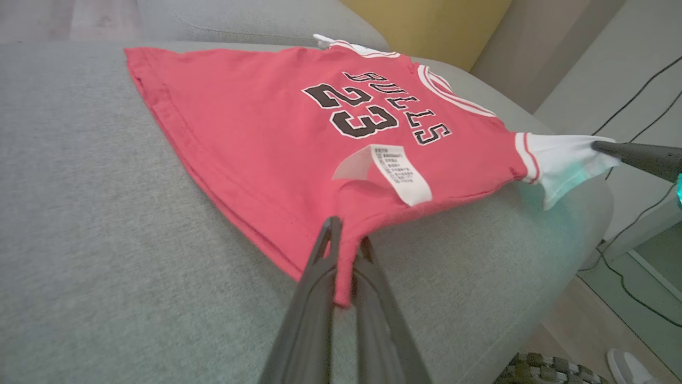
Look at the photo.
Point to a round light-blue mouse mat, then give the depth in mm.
not in view
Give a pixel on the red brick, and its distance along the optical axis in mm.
not found
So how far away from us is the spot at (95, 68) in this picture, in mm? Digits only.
230
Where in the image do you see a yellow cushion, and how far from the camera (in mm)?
(427, 21), 686 millimeters
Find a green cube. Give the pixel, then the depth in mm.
green cube not found
